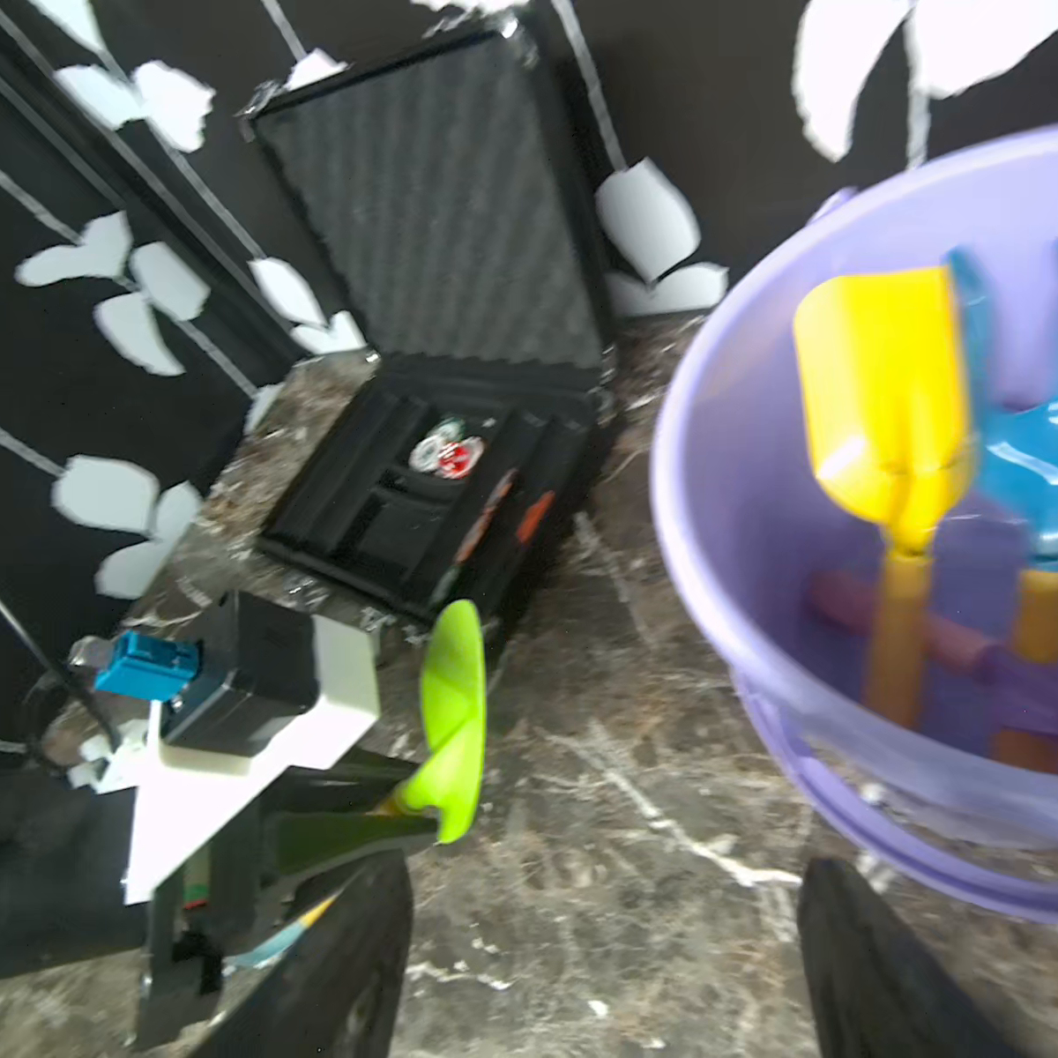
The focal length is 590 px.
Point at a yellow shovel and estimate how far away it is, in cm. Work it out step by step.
Position in the image: (879, 346)
Opposite edges: (870, 275), (921, 675)
Span in pixels = √((921 - 870)² + (675 - 275)²) = 403 px
Physical span ≈ 15.0 cm
Depth = focal length × physical span / span in pixels = 590 × 15.0 / 403 = 22.0 cm
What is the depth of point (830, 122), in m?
0.39
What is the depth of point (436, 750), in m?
0.24
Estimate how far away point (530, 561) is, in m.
0.41
